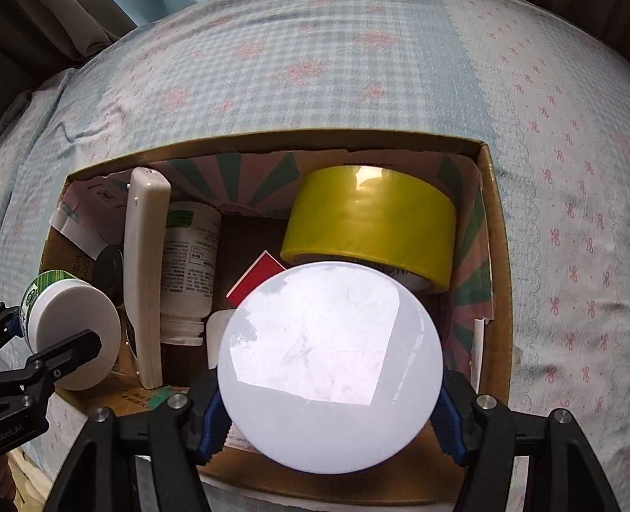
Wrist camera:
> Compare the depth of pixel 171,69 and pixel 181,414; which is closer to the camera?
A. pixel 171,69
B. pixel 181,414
B. pixel 181,414
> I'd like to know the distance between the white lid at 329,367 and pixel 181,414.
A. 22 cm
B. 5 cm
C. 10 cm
B. 5 cm
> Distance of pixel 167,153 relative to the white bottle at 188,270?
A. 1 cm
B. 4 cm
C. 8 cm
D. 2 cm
C. 8 cm
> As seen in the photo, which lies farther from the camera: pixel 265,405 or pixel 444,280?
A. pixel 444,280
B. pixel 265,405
A. pixel 444,280
